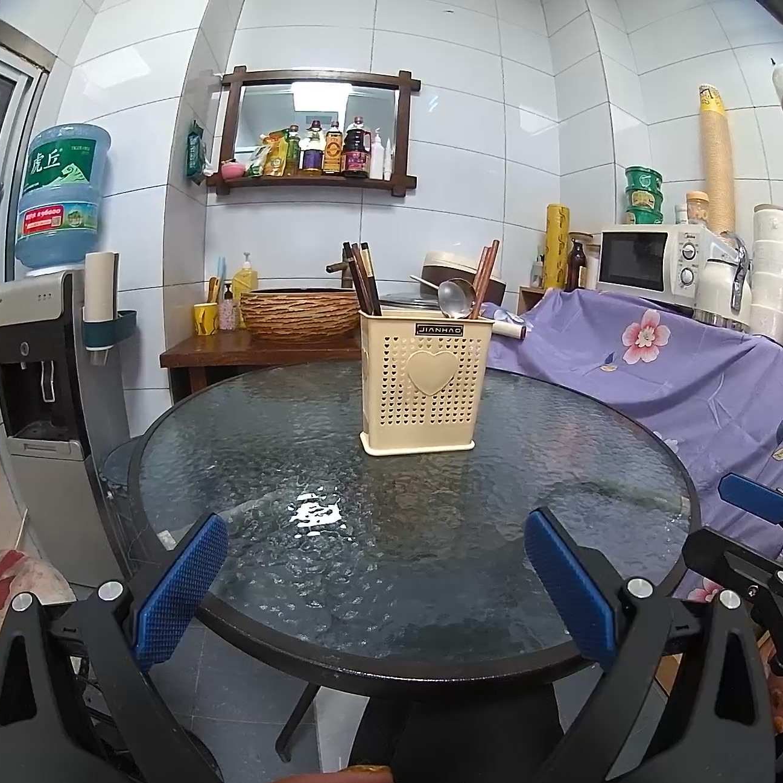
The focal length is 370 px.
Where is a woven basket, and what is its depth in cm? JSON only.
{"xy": [275, 314], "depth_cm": 95.2}
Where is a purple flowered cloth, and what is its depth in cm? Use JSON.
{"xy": [667, 388], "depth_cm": 66.3}
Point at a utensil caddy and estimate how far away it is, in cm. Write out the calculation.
Location: (423, 363)
Edges: (362, 383), (482, 383)
Apparent span = 482 - 362 = 120 px
Actual span: about 13.9 cm
Distance = focal length * actual span / apparent span = 370 * 13.9 / 120 = 42.9 cm
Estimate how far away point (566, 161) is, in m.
1.232
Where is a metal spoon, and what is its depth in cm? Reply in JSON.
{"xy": [456, 295], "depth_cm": 41.7}
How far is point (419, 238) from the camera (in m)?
1.335
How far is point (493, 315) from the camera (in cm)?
104.4
